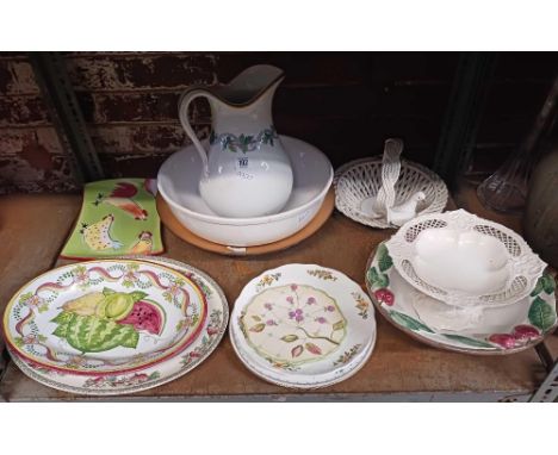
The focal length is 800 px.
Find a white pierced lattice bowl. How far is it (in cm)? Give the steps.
Position in the image: (465, 260)
Edges: (386, 242), (539, 275)
Apparent size = sqrt((539 - 386)**2 + (275 - 242)**2) = 157 px
Actual size ~ 28.7 cm
Depth = focal length * actual size / apparent size = 800 * 28.7 / 157 = 146.2 cm
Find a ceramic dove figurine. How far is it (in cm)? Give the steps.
Position in the image: (404, 210)
Edges: (388, 222), (423, 193)
Apparent size = sqrt((423 - 388)**2 + (222 - 193)**2) = 45 px
Actual size ~ 9.4 cm
Depth = focal length * actual size / apparent size = 800 * 9.4 / 45 = 167.1 cm
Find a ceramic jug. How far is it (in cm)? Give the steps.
Position in the image: (242, 145)
Edges: (236, 76), (248, 217)
Apparent size = sqrt((248 - 236)**2 + (217 - 76)**2) = 142 px
Actual size ~ 26.3 cm
Depth = focal length * actual size / apparent size = 800 * 26.3 / 142 = 148.2 cm
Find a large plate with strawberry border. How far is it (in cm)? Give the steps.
Position in the image: (152, 371)
Edges: (47, 385), (228, 309)
Apparent size = sqrt((228 - 47)**2 + (385 - 309)**2) = 196 px
Actual size ~ 34.3 cm
Depth = focal length * actual size / apparent size = 800 * 34.3 / 196 = 140.0 cm
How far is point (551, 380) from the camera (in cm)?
137.2
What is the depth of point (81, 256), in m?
1.61
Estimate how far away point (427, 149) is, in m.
1.80
